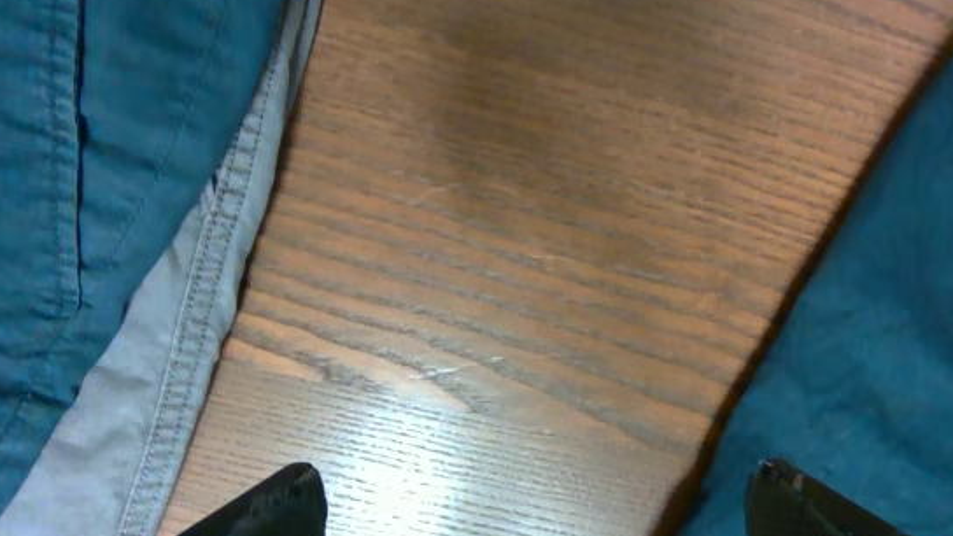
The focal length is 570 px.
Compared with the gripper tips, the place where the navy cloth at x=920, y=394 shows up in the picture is higher.
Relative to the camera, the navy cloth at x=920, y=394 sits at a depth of 25 cm.
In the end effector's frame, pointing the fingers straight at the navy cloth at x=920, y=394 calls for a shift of 17 cm to the right and 8 cm down.
